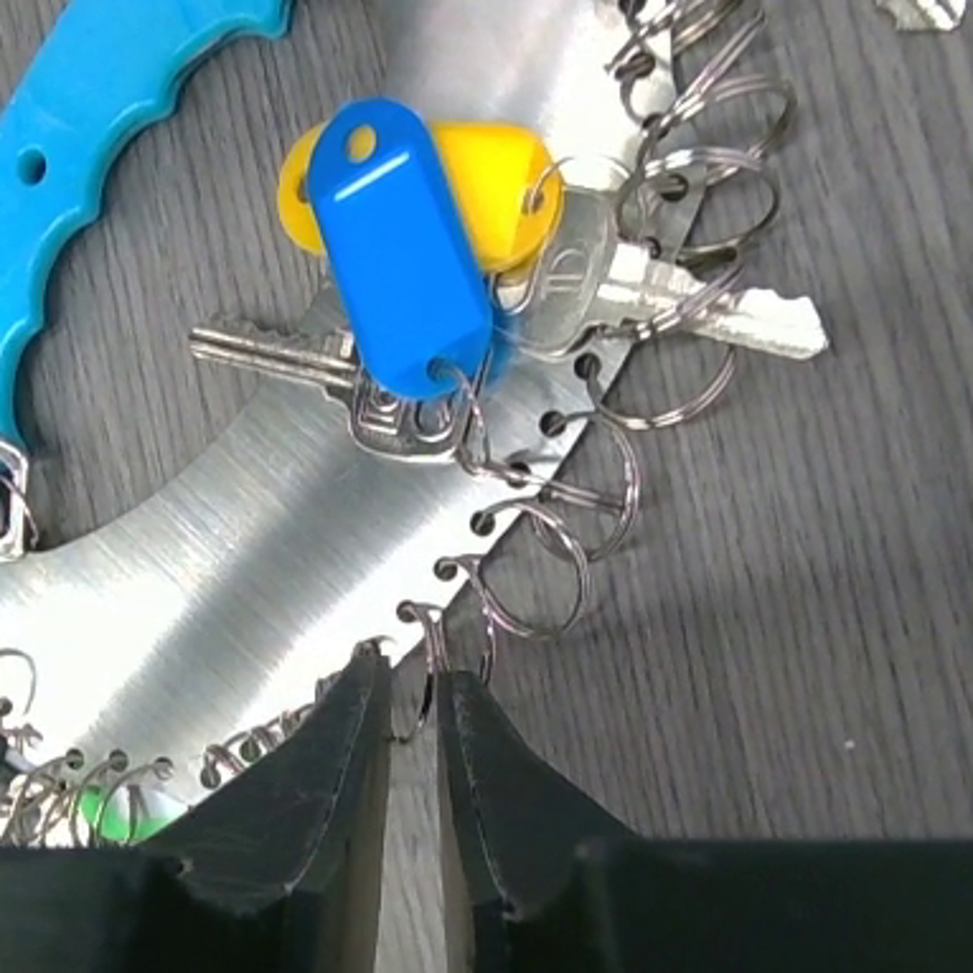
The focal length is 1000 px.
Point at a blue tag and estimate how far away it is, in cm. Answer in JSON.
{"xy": [407, 275], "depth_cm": 14.9}
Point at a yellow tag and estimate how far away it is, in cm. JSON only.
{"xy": [499, 166], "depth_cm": 14.7}
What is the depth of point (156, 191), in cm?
17.8
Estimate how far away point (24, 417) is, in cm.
19.1
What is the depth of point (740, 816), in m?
0.151
